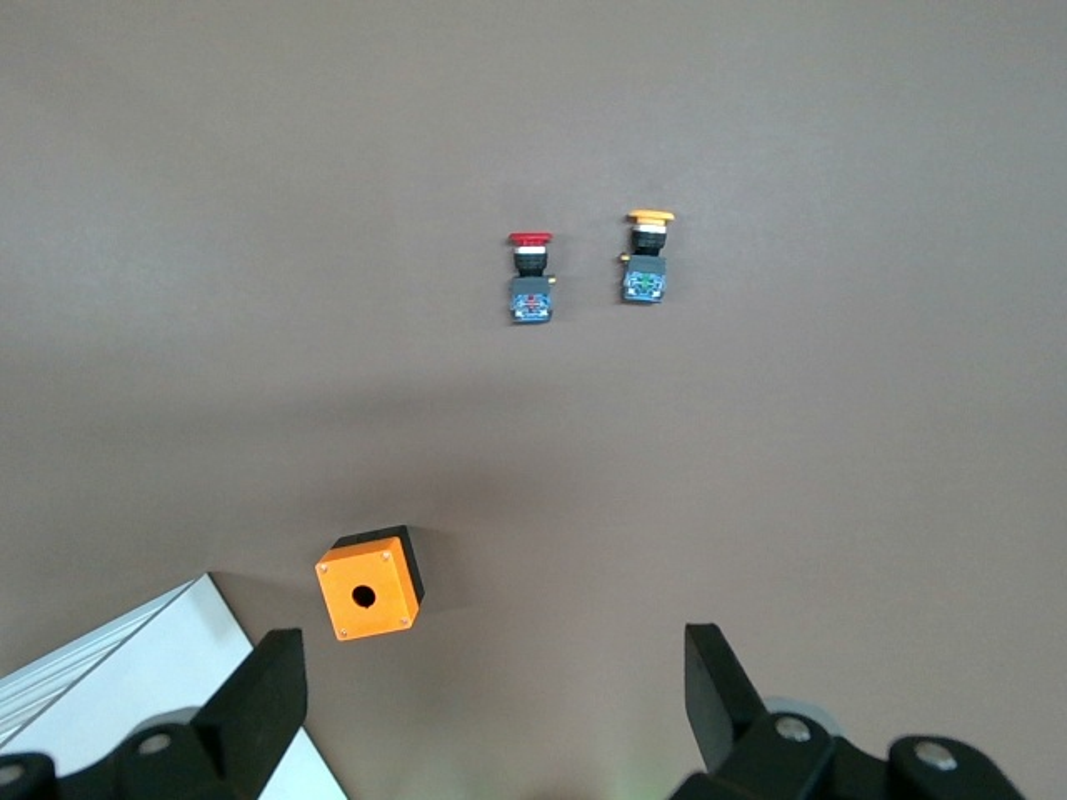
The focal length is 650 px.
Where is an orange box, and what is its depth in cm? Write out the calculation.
Position in the image: (369, 584)
Edge pixels: (358, 543), (379, 633)
Size in pixels = √((379 − 358)² + (633 − 543)²) = 92 px
Real size ≈ 8.5 cm
Distance from the camera = focal length × real size ÷ size in pixels = 650 × 8.5 ÷ 92 = 60.1 cm
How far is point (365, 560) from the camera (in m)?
0.574
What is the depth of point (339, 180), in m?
0.575
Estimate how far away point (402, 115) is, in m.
0.563
